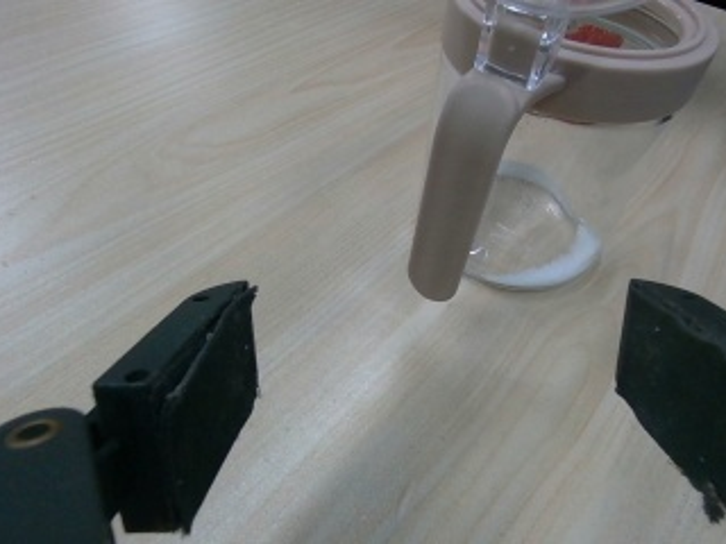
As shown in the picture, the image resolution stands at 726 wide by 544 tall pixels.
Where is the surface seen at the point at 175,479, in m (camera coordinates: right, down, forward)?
(-0.025, 0.028, 0.069)

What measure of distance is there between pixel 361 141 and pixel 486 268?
4.05 inches

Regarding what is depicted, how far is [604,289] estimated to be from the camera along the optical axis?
19.2cm

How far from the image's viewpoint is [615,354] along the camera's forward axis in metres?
0.173

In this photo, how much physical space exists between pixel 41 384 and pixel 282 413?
75 mm

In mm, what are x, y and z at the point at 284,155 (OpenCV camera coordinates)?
(-37, -56, 238)

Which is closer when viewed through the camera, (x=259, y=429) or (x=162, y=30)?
(x=259, y=429)

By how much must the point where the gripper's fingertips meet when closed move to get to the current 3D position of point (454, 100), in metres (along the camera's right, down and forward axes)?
(0.004, -0.049, 0.005)

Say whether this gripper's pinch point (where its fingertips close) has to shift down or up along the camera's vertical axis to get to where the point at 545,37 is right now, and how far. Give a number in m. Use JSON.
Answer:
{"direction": "up", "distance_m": 0.061}

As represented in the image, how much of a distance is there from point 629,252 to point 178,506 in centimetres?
20.1

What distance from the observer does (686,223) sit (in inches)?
8.68

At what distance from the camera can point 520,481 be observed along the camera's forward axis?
14.3cm

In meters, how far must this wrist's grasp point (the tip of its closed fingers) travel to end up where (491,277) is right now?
0.080

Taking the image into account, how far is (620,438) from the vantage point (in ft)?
0.500

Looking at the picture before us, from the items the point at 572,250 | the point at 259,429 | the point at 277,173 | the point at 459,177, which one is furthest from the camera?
the point at 277,173

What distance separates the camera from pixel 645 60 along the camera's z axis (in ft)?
0.389

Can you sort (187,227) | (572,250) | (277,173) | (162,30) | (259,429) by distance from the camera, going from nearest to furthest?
(259,429), (572,250), (187,227), (277,173), (162,30)

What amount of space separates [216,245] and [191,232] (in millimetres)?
13

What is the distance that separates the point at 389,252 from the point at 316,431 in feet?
0.259

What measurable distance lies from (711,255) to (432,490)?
167 millimetres

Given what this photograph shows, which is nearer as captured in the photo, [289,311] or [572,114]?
[572,114]

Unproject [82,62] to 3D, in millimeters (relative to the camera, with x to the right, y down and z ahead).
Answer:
(-154, -116, 282)

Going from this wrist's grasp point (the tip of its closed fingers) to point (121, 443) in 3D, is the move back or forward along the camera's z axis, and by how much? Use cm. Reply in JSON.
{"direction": "back", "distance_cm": 4.4}

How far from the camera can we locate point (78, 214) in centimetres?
20.7

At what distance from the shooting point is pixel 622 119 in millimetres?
127

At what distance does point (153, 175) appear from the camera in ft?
0.736

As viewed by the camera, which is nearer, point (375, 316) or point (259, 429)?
point (259, 429)
